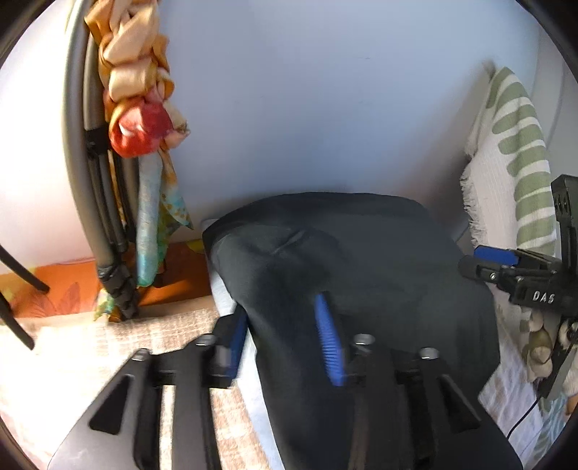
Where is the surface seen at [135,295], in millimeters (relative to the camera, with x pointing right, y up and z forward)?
(-128, -47, 153)

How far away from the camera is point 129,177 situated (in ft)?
0.35

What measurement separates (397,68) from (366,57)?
0.05 meters

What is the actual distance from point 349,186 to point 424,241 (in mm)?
121

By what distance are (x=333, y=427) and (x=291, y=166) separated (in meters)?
0.21

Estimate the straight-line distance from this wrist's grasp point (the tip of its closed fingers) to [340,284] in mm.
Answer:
42

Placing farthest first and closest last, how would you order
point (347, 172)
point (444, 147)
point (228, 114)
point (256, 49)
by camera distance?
point (444, 147) > point (347, 172) > point (228, 114) > point (256, 49)

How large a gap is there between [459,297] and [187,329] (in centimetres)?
23.5

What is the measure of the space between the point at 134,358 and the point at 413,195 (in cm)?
41.7

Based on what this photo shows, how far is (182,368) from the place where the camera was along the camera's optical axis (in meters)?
0.06

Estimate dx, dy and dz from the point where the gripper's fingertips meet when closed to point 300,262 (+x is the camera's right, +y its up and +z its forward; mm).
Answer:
(10, 19, 22)

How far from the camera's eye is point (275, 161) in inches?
7.95

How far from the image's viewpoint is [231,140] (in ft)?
0.55

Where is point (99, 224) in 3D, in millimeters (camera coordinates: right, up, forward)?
(-124, 10, 108)

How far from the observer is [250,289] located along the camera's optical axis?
0.12 meters

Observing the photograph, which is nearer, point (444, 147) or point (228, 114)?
point (228, 114)

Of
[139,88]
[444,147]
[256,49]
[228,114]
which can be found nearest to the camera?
[139,88]

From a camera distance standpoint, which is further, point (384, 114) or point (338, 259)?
point (384, 114)

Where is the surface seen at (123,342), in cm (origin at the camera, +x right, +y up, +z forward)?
(-14.3, -9.0, 14.1)

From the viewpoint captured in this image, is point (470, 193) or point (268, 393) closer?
point (268, 393)

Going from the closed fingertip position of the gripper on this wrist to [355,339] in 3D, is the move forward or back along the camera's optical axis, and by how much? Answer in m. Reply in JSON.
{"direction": "back", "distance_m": 0.052}

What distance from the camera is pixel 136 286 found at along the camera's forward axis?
0.490 ft

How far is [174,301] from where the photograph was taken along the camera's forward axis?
18.4 centimetres

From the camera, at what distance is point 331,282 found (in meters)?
0.15

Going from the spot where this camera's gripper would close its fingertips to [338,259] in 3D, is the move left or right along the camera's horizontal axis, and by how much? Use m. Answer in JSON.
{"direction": "right", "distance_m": 0.039}

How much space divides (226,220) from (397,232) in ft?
0.51

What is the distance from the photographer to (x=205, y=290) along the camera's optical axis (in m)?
0.20
